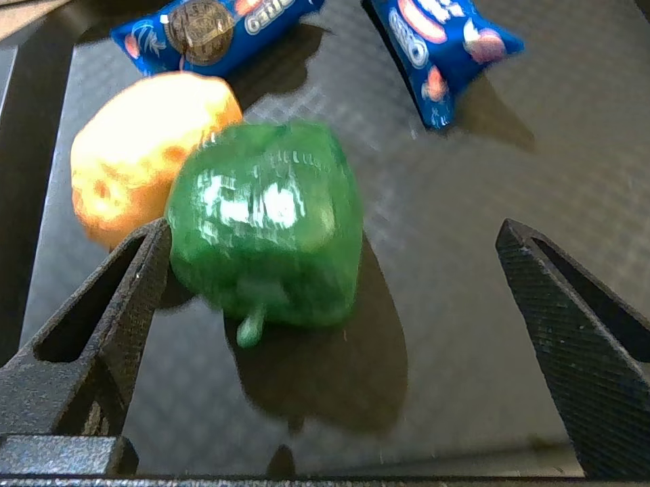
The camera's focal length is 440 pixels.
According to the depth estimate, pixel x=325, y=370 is 203 mm from the camera.
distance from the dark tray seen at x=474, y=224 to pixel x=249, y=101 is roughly 149 mm
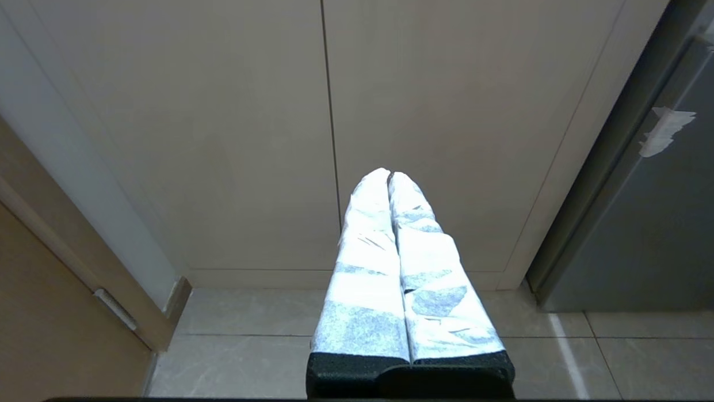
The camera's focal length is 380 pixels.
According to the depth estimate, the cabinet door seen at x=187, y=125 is 743 mm from the camera.
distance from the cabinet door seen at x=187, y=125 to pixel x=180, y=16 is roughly 214 mm
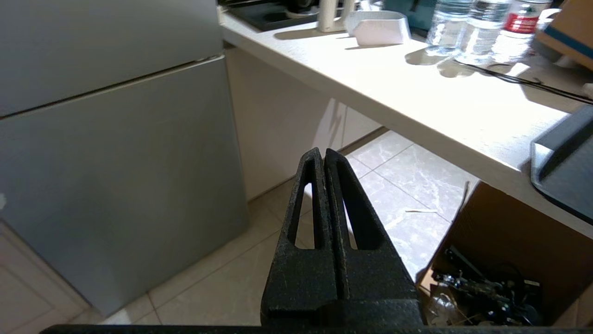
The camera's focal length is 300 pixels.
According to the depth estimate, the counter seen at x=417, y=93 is 546 mm from the camera.
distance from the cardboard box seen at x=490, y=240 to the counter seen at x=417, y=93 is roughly 862 mm
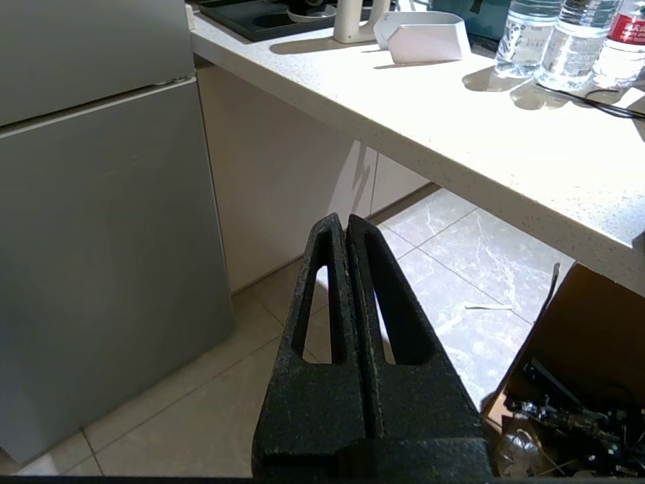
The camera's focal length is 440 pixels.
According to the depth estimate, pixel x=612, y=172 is 495 mm from the camera.
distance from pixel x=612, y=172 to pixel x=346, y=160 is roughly 917 mm
